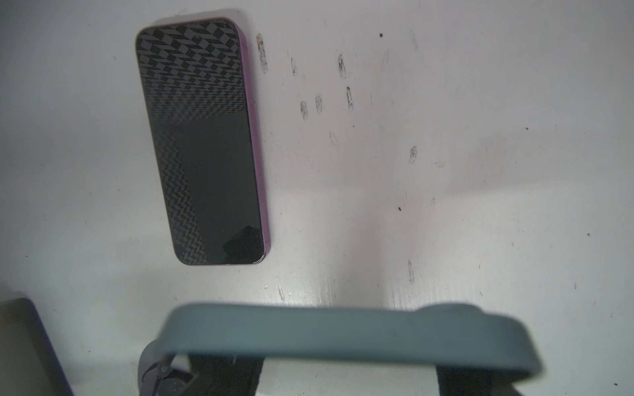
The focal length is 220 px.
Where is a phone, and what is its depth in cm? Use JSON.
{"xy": [192, 56], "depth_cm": 14.2}
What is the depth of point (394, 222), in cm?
15.6
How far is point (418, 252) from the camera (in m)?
0.157
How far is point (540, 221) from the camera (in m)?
0.148
